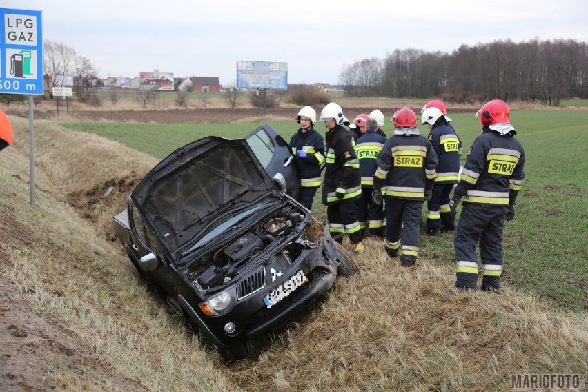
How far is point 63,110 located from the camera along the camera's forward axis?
1934 inches

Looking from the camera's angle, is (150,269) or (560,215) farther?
(560,215)

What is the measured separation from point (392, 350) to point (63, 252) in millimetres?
4582

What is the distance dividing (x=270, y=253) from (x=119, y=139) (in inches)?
832

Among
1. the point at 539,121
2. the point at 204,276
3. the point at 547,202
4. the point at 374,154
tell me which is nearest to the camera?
the point at 204,276

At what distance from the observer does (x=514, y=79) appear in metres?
73.7

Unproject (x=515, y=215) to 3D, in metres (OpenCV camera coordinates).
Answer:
(3.81, 0.34, 9.29)

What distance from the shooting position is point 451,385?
12.4ft

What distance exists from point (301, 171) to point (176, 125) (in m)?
32.5

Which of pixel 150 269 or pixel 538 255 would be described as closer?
pixel 150 269

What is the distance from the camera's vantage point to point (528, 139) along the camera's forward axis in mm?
23828

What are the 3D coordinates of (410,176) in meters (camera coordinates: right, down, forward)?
(1.43, -0.24, 6.65)

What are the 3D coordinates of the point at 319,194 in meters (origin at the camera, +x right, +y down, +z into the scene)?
(0.60, -0.02, 12.83)

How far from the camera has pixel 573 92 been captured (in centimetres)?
7381

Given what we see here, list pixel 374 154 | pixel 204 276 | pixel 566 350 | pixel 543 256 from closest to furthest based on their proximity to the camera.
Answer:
pixel 566 350 → pixel 204 276 → pixel 543 256 → pixel 374 154

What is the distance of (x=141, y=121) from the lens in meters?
44.0

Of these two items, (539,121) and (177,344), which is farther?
(539,121)

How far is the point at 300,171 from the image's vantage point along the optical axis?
26.2 ft

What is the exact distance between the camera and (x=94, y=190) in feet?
42.8

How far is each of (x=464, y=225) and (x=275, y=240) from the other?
76.5 inches

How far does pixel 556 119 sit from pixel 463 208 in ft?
114

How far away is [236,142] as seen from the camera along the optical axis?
6254mm

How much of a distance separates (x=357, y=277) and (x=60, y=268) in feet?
11.0
